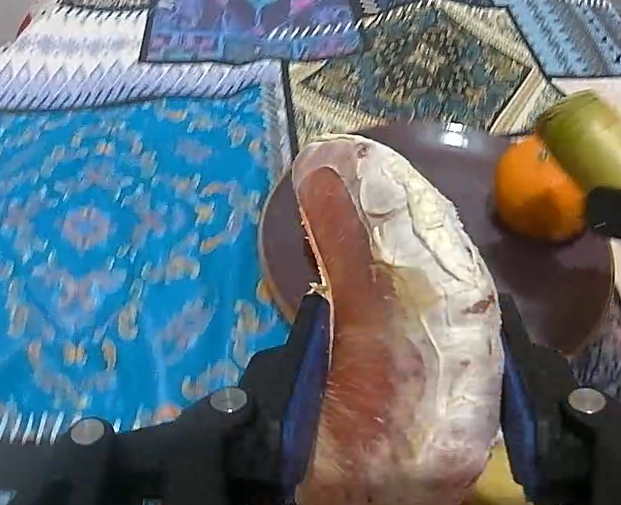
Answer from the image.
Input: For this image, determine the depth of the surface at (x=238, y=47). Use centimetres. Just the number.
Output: 40
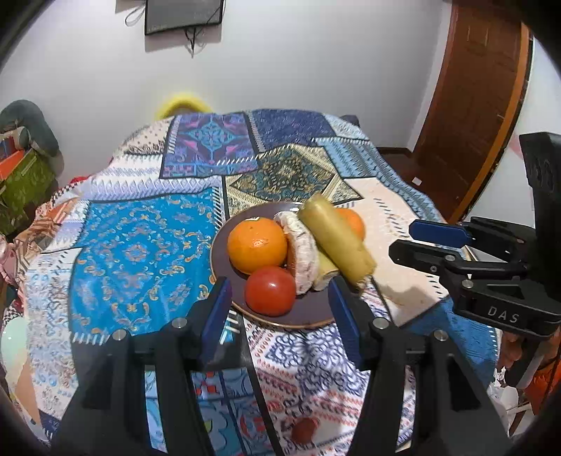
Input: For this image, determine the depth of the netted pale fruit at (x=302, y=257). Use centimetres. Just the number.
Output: 21
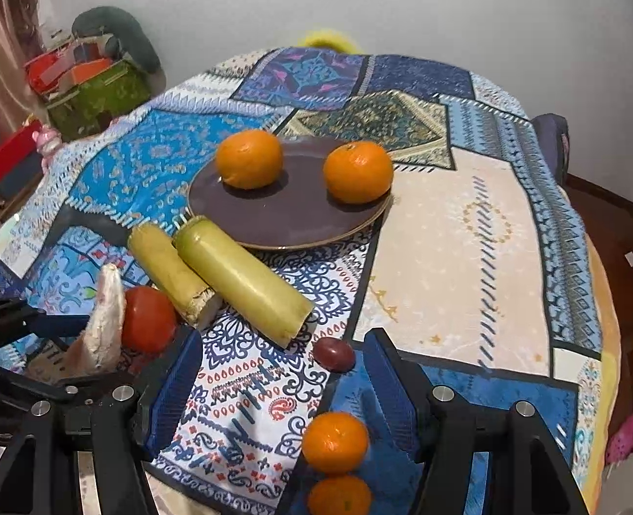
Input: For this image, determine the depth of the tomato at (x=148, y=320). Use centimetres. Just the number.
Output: 18
